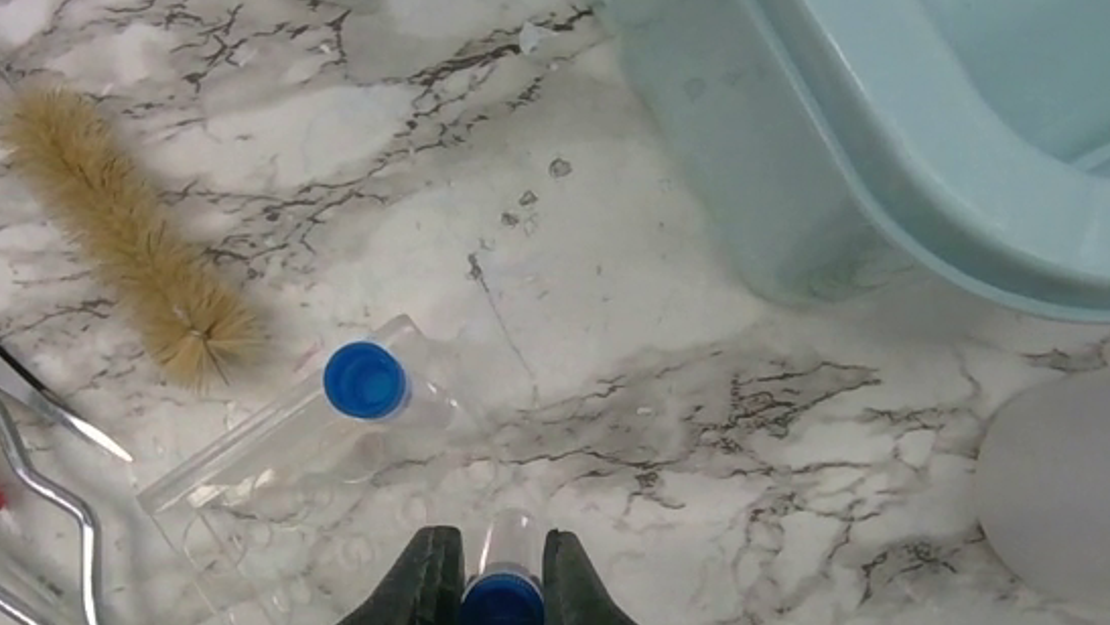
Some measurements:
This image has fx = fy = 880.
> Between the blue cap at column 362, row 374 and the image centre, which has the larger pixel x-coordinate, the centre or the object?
the centre
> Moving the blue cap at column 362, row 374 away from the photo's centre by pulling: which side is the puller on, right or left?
left
